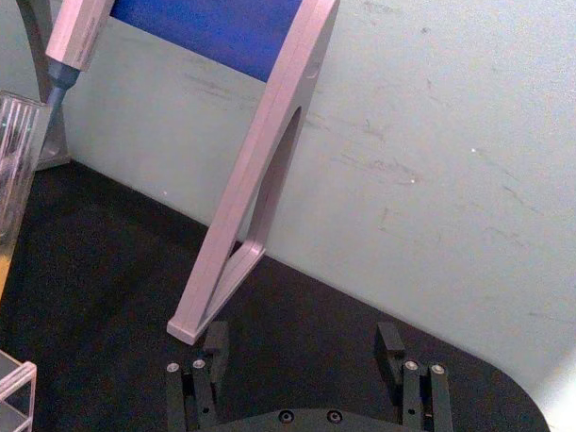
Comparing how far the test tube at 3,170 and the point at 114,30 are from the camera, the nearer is the test tube at 3,170.
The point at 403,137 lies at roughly 37.0 cm from the camera.
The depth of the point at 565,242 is 36.2 cm.
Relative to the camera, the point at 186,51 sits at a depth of 40.3 cm.
